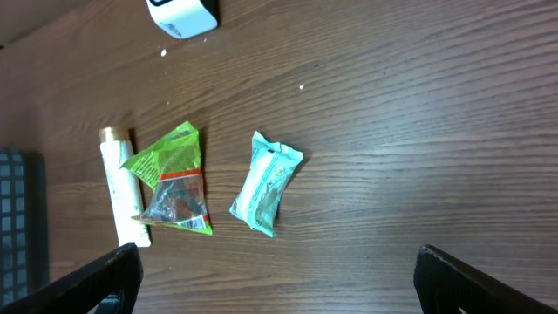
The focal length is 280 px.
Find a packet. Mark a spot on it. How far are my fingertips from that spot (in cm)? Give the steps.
Where the fingertips would meet: at (275, 259), depth ≈ 9.5 cm
Packet: at (275, 160), depth ≈ 35.4 cm
Ahead = object depth - fingertip depth = 35.4 - 9.5 = 25.9 cm
Right of the fingertips ≈ 0.0 cm
Down from the fingertips ≈ -2.9 cm
Distance = √(ahead² + right² + down²) = √(25.9² + 0.0² + (-2.9)²) = 26.1 cm
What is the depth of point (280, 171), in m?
0.35
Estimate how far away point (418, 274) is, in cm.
9.3
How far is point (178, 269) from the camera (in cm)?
46.5
